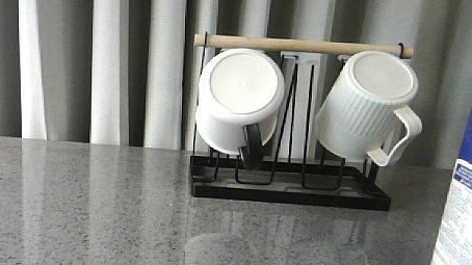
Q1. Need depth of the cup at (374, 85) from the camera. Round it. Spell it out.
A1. fifty-two centimetres

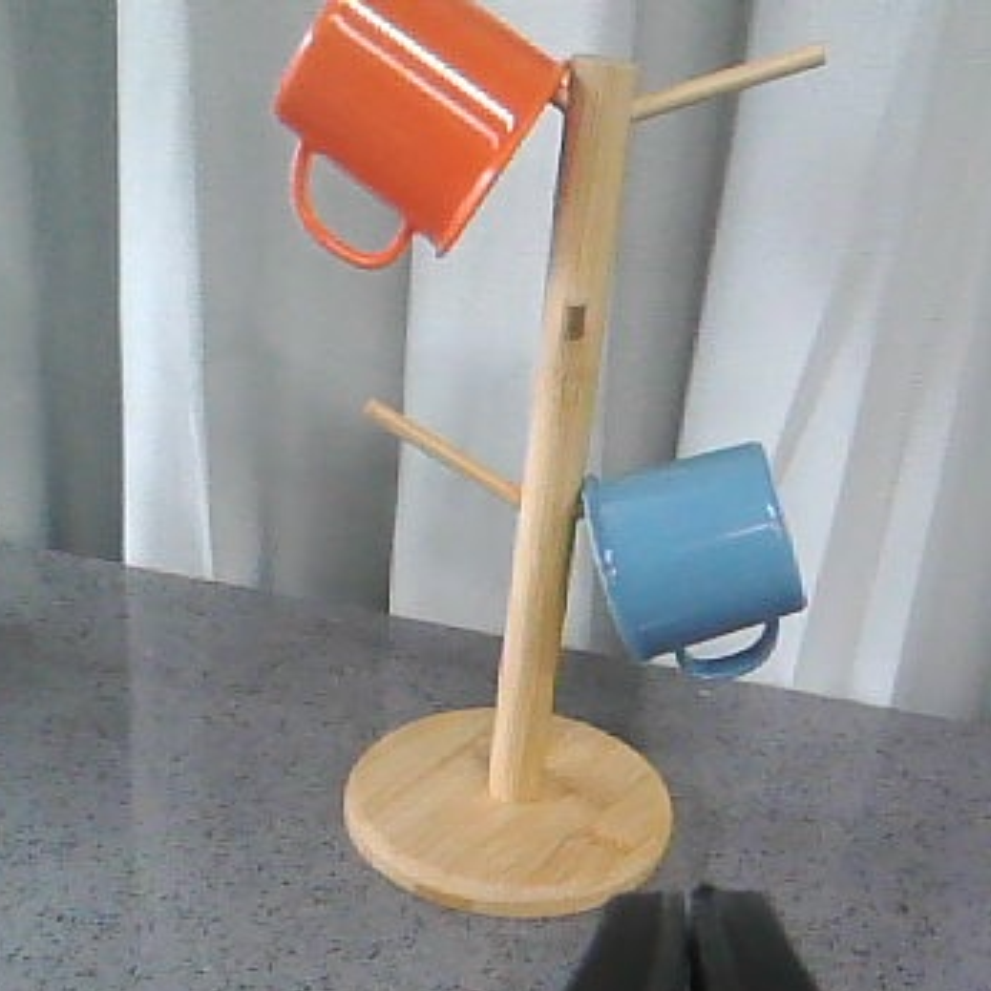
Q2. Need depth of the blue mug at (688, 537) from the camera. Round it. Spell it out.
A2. forty-nine centimetres

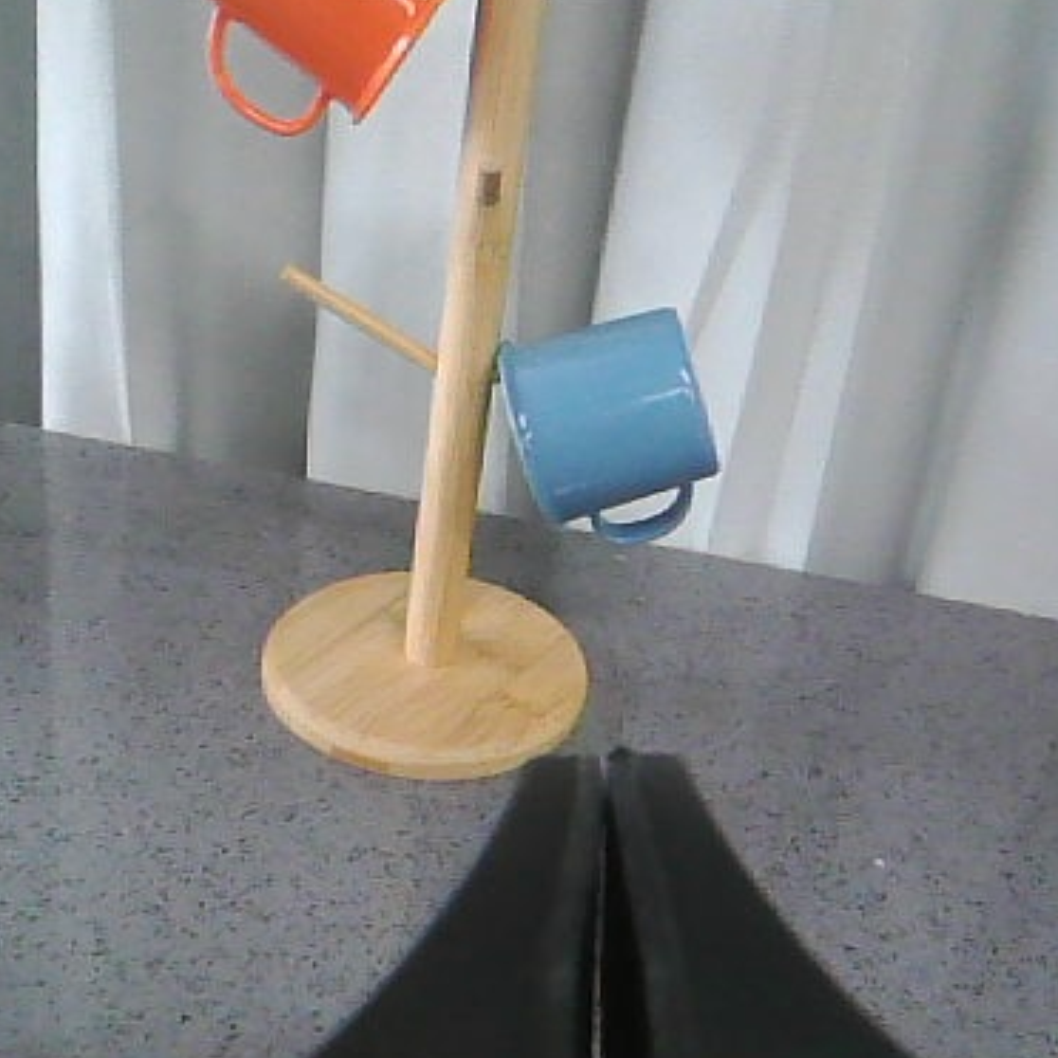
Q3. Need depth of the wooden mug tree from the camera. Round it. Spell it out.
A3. fifty-six centimetres

